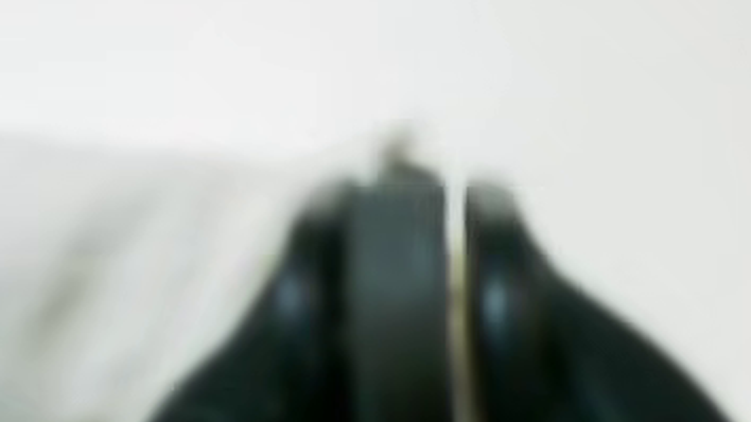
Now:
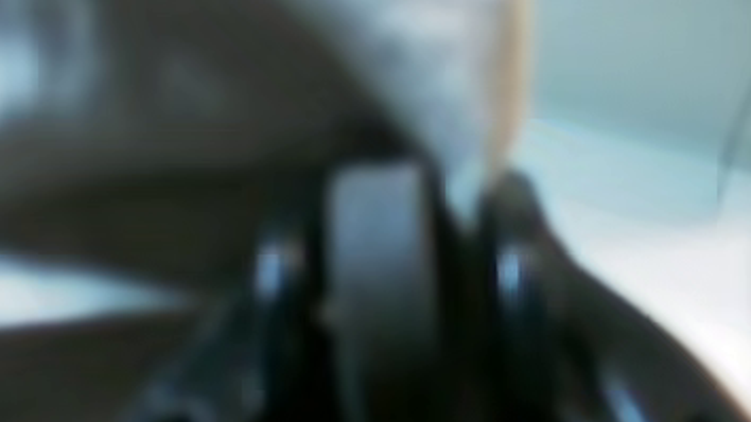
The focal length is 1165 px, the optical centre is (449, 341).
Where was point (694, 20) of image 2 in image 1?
out of view
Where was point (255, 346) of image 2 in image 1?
on the gripper
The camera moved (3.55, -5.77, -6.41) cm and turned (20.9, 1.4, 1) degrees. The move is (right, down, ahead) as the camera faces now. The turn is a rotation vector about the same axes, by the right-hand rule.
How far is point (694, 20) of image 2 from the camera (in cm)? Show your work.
Same point in image 1: out of view, so can't triangulate
Depth ≈ 52.9 cm
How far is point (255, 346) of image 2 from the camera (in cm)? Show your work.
Same point in image 1: it moves with the camera, so can't triangulate
Depth ≈ 9.4 cm
